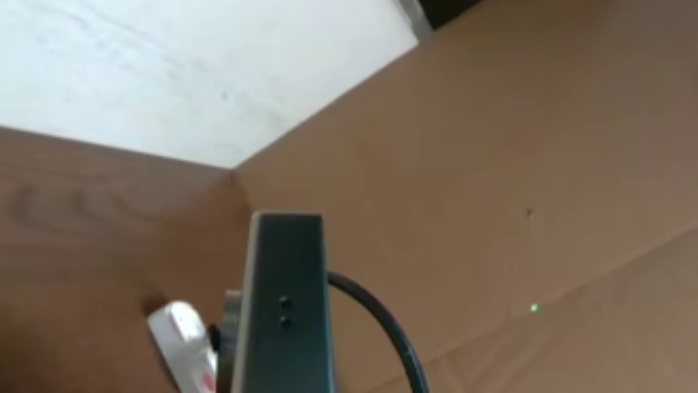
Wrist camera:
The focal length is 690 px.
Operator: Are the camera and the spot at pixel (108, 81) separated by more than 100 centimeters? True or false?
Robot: false
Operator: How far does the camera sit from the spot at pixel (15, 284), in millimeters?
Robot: 517
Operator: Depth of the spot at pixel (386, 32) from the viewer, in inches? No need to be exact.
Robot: 37
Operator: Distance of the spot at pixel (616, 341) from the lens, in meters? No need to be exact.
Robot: 0.93
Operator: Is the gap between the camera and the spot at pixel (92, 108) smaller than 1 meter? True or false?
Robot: true
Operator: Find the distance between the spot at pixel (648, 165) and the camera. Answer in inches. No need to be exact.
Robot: 37
